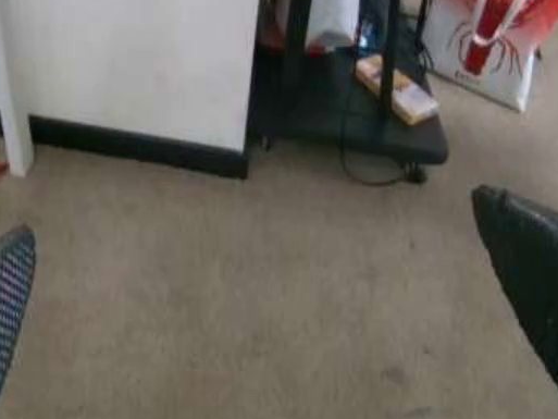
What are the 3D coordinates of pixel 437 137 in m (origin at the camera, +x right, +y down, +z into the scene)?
(0.322, -0.110, 1.134)

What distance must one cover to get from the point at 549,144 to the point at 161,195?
0.932 m

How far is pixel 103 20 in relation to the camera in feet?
2.917

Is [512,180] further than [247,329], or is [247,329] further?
[512,180]

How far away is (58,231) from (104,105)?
0.206 m

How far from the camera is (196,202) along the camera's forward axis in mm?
995

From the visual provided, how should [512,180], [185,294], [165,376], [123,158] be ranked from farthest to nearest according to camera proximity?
1. [512,180]
2. [123,158]
3. [185,294]
4. [165,376]

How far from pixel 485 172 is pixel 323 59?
15.59 inches

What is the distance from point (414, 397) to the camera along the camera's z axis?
0.829 m

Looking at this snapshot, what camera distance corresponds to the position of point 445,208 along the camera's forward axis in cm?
112.2

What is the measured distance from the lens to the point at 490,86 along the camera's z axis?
1.406 m

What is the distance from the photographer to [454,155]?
1.245 meters

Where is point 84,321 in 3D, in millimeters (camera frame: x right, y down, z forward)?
(-297, 131, 790)

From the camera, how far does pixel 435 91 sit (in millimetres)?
1408

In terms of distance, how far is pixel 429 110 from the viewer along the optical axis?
115.7 cm

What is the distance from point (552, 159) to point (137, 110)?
3.102 feet

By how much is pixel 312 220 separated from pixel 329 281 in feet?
0.386

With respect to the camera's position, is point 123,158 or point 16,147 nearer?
point 16,147

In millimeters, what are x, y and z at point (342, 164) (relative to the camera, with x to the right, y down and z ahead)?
(132, -69, 1147)

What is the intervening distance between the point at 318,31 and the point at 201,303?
1.711 ft

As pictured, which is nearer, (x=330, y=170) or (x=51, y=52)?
(x=51, y=52)

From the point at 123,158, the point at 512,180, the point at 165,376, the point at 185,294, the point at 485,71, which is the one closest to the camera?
the point at 165,376

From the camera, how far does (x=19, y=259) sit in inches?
4.02
